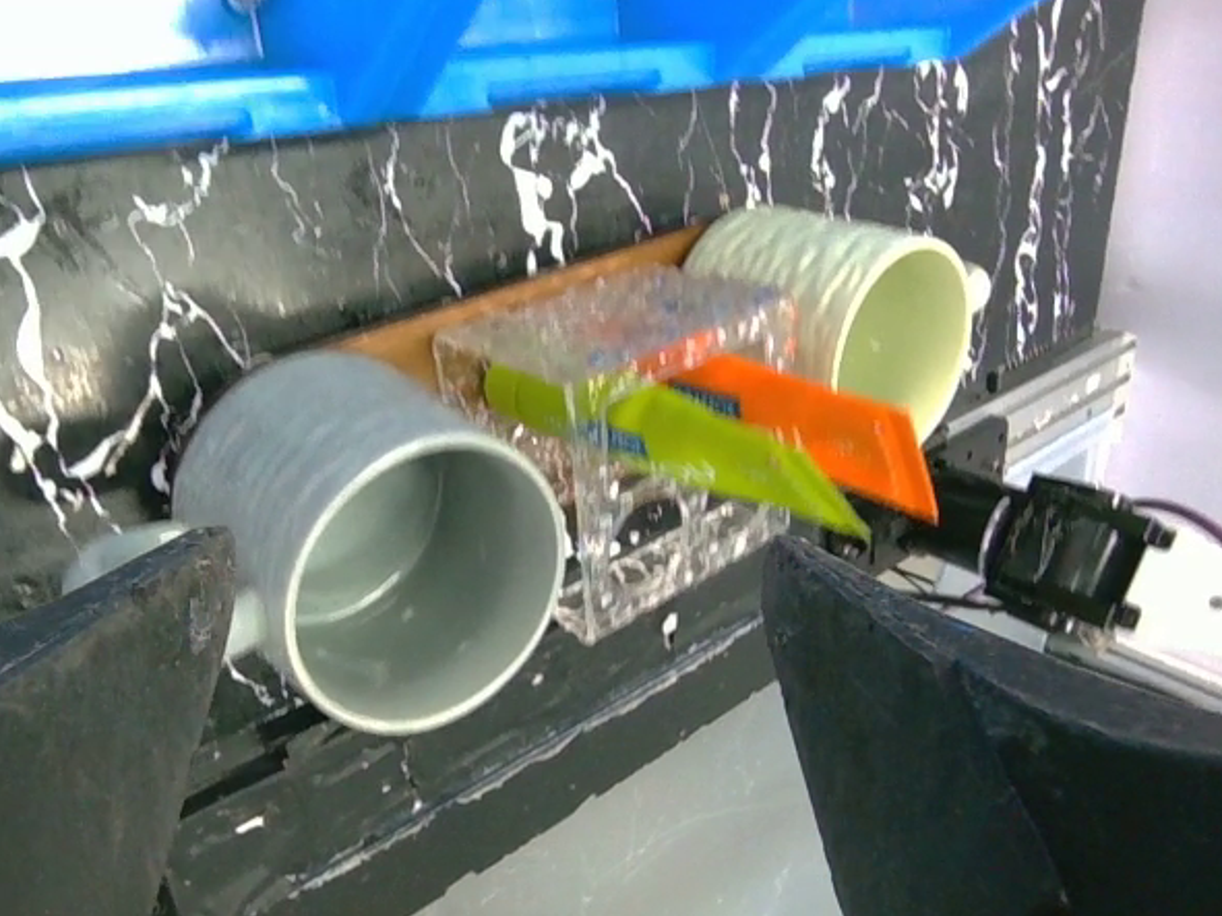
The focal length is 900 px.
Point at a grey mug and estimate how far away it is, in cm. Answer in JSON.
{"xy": [373, 540], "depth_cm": 32.9}
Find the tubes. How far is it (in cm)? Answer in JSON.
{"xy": [683, 437], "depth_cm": 25.5}
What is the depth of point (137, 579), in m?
0.12
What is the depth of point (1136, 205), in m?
0.68
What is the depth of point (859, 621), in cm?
10.9
